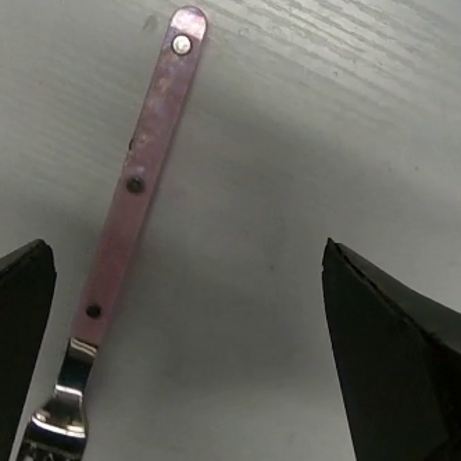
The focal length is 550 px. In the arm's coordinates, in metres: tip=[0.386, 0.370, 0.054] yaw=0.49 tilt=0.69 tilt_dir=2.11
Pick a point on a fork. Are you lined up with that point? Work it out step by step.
Fork: pixel (53, 445)
Going straight down, the gripper lands at: (196, 223)
Error right in the picture ≈ -0.054 m
Error up in the picture ≈ -0.089 m
Picture right, in the arm's axes = (cos(yaw), sin(yaw)) = (cos(0.49), sin(0.49)) = (0.882, 0.471)
Picture up, in the arm's axes = (-sin(yaw), cos(yaw)) = (-0.471, 0.882)
Move = error right × picture right + error up × picture up = -0.054 × (0.882, 0.471) + (-0.089) × (-0.471, 0.882) = (-0.006, -0.104) m
New position = tip + move = (0.386, 0.370) + (-0.006, -0.104) = (0.380, 0.266) m
Distance to move = √((-0.006)² + (-0.104)²) = 0.104 m
Lined up (within 0.02 m)? 0.104 ≥ 0.02, so no
